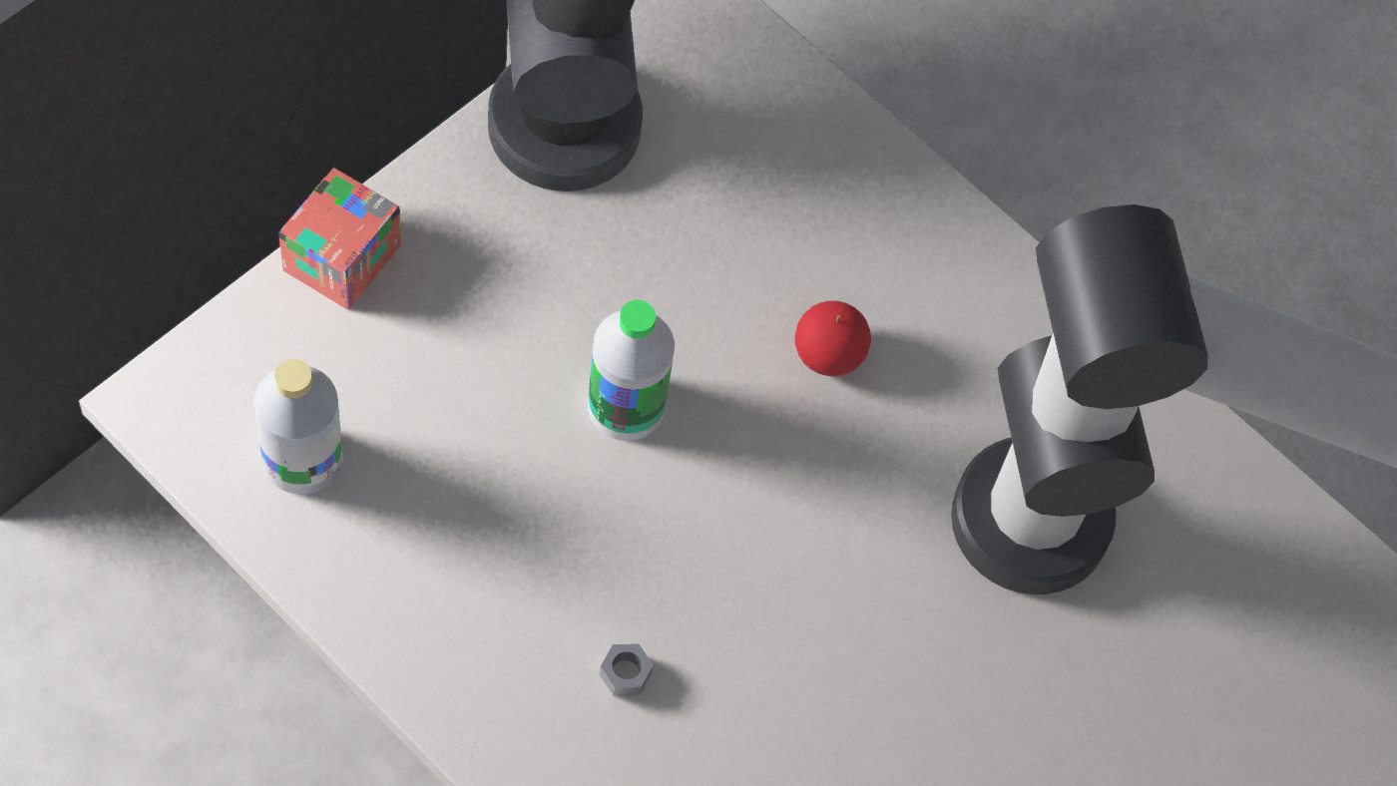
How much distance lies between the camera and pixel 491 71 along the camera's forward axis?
10.347ft

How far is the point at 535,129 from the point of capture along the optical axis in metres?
2.469

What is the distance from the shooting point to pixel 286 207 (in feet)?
9.855

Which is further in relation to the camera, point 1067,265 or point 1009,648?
point 1009,648

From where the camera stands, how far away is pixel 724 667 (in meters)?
2.293

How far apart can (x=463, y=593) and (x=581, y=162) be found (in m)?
0.426

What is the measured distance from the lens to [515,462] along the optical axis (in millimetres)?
2364

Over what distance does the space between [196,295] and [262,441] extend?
2.474 feet

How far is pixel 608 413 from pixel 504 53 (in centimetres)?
91.3

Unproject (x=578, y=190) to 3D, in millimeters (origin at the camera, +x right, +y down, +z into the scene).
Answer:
(-111, -187, 2489)

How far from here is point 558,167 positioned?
2463mm

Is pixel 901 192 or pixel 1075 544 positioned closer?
pixel 1075 544

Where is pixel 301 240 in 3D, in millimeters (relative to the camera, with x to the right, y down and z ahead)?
(-347, -133, 2367)

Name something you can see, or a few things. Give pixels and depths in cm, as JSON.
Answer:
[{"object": "nut", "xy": [630, 655], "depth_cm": 227.8}, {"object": "bottle", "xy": [630, 372], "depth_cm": 227.5}]

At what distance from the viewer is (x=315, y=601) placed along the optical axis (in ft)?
7.512

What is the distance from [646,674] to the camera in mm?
2262

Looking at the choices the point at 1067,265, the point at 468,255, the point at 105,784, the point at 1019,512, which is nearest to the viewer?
the point at 1067,265

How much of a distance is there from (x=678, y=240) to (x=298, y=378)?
42.9 centimetres
